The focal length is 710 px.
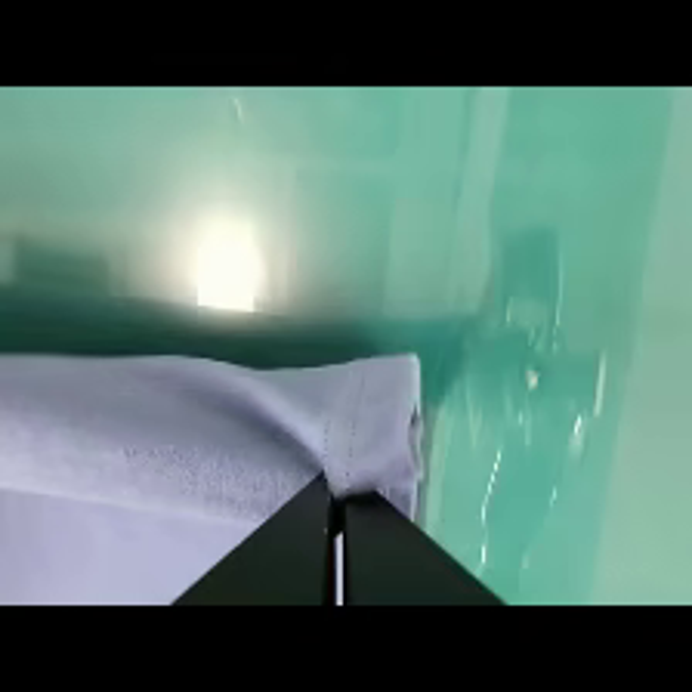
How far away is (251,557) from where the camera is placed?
12.1 cm

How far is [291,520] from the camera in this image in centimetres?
13.6

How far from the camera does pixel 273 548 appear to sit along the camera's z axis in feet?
0.406

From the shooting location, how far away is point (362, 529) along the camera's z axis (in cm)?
13.3

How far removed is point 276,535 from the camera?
129 millimetres

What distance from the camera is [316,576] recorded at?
0.115 metres
